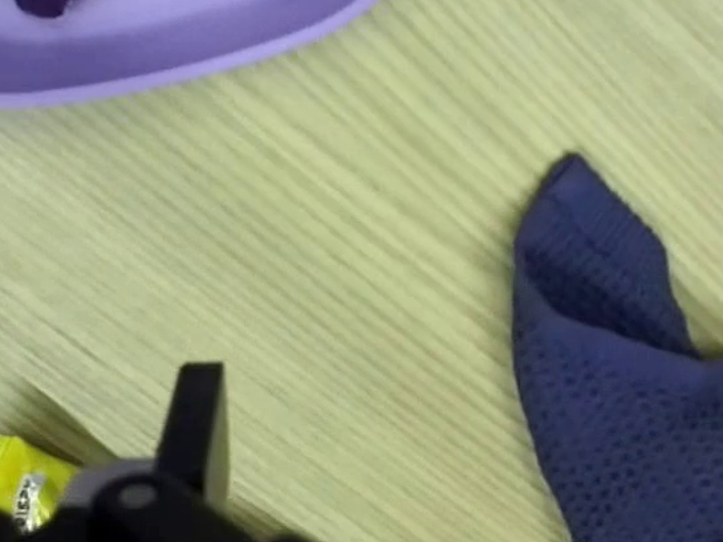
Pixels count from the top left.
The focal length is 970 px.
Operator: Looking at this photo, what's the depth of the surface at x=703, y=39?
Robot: 29.7 cm
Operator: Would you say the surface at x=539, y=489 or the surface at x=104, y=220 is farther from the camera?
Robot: the surface at x=539, y=489
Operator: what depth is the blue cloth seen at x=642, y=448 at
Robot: 30.8 cm
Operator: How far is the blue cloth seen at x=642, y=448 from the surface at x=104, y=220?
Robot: 18.2 cm
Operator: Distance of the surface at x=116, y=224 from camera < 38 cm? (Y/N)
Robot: Y
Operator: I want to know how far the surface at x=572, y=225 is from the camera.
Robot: 30.4 cm
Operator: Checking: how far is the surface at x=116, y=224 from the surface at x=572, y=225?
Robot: 14.1 cm
